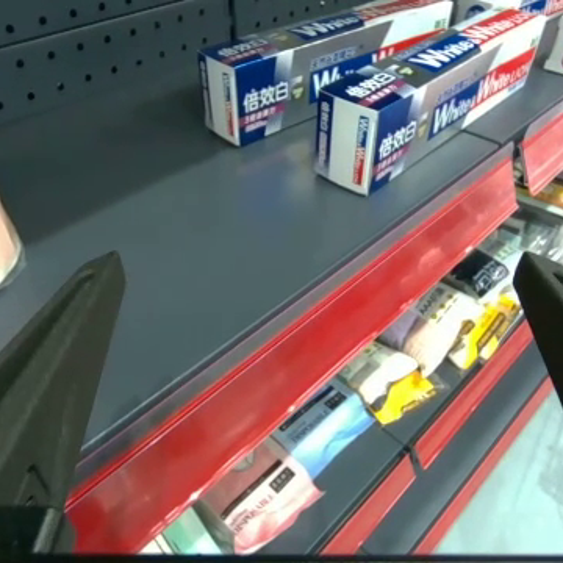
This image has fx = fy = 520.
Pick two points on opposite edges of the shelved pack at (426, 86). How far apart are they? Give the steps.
True size ≈ 6.7 cm
Opposite edges: (408, 51), (452, 135)
Size in pixels = √((452 - 408)² + (135 - 51)²) = 95 px
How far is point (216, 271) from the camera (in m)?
0.27
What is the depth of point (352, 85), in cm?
30.2
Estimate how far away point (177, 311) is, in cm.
25.2
